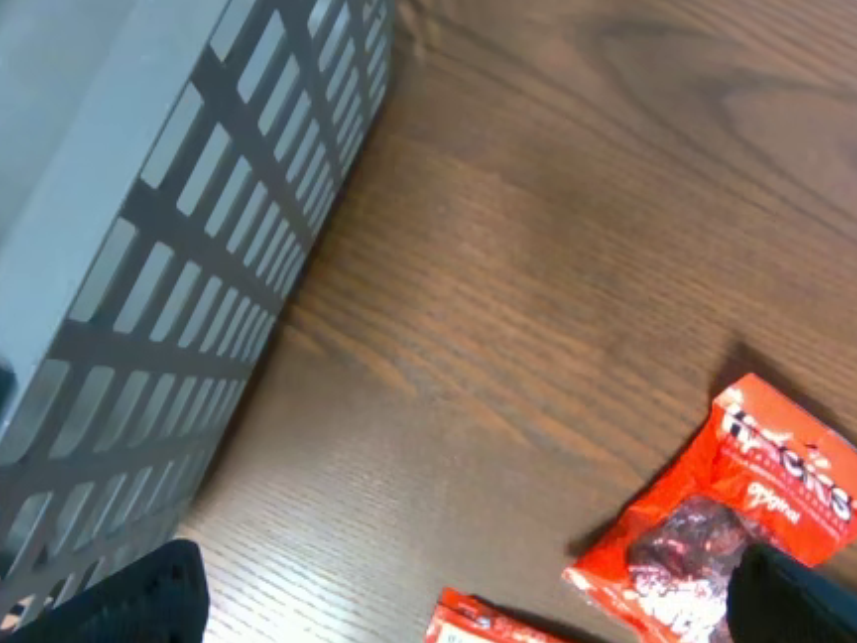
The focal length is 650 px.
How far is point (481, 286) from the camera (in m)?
0.388
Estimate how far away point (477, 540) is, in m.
0.372
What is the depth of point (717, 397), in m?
0.384
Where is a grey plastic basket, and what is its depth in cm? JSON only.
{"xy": [76, 233], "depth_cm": 11.9}
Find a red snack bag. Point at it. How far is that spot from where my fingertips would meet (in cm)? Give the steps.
Where the fingertips would meet: pixel (456, 578), depth ~ 9.5 cm
Red snack bag: pixel (768, 481), depth ~ 34.6 cm
Ahead = object depth - fingertip depth = 34.6 - 9.5 = 25.1 cm
Right of the fingertips ~ 16.6 cm
Down from the fingertips ~ 3.7 cm
Straight-line distance = sqrt(ahead**2 + right**2 + down**2) = sqrt(25.1**2 + 16.6**2 + 3.7**2) = 30.3 cm
